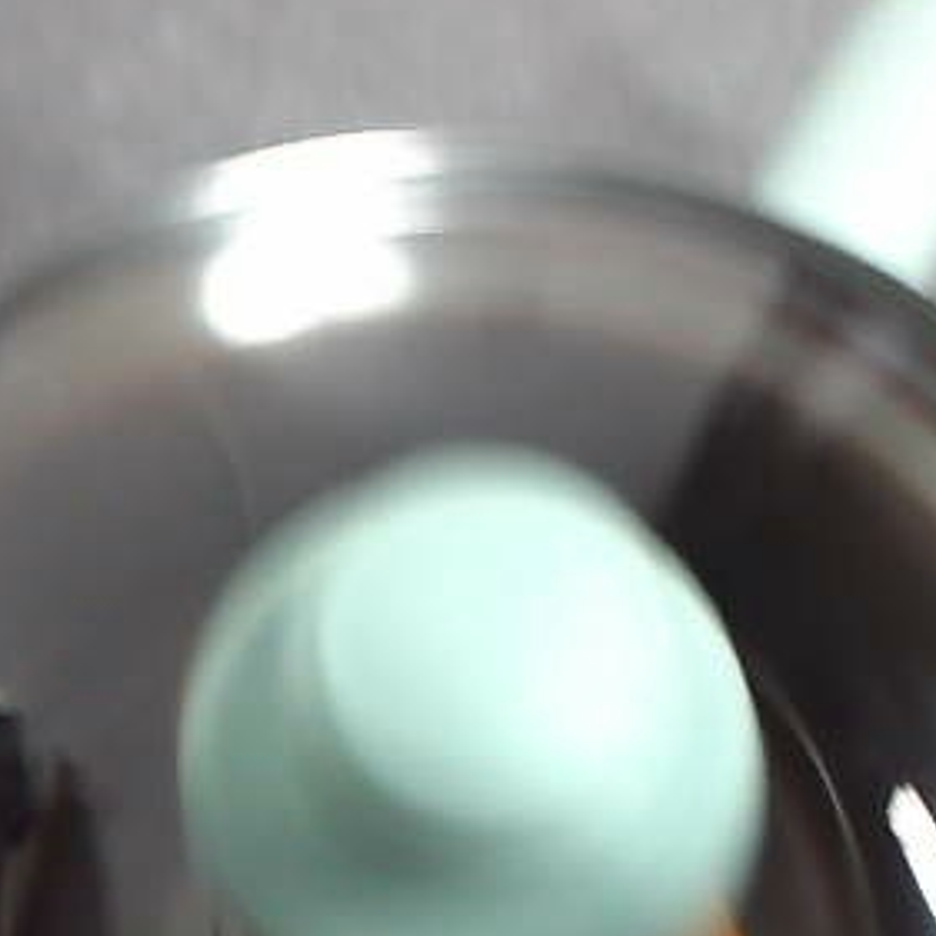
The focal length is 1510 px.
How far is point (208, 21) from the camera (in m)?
0.38
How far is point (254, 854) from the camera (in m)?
0.12
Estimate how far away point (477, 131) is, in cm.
37.1
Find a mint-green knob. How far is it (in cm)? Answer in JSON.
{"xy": [471, 747], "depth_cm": 10.8}
